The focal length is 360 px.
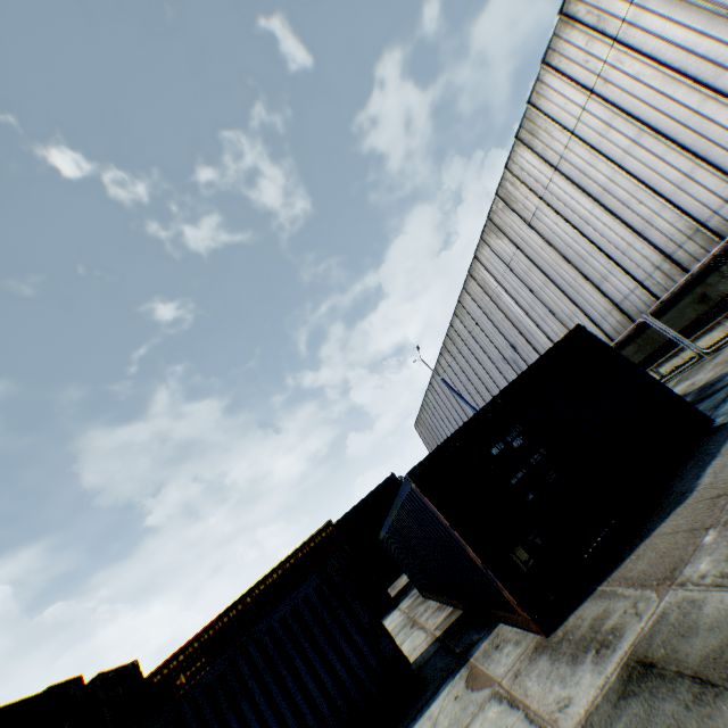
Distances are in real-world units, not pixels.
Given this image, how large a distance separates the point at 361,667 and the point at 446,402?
99.4 feet

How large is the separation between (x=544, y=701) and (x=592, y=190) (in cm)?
1676

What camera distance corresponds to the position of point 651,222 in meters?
13.2

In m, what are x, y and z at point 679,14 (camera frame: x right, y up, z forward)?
(9.05, 10.03, 10.44)

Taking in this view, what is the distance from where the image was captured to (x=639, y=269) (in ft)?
46.6

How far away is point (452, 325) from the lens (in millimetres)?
29375

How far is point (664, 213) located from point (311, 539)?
2345 centimetres

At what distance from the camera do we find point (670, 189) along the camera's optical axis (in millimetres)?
12273

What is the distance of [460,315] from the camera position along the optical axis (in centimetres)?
2770

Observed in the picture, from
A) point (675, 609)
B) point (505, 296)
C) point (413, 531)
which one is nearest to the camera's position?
point (675, 609)

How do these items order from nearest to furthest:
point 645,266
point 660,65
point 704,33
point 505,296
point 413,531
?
point 413,531 < point 704,33 < point 660,65 < point 645,266 < point 505,296

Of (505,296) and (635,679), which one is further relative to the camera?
(505,296)

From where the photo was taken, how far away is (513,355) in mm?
23594

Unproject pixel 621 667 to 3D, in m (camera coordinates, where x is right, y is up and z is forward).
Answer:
(2.62, -3.08, 3.70)

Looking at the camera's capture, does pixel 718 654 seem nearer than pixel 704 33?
Yes

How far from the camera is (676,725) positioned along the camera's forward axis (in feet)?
9.16

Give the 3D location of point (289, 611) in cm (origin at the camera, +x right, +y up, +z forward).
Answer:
(-160, -532, 783)

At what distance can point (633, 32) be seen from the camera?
11.6 m

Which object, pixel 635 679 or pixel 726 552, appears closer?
pixel 635 679

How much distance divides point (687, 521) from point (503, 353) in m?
20.4

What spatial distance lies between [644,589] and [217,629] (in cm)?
2304

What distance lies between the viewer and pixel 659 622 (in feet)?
12.5

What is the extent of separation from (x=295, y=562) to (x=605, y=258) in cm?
2276
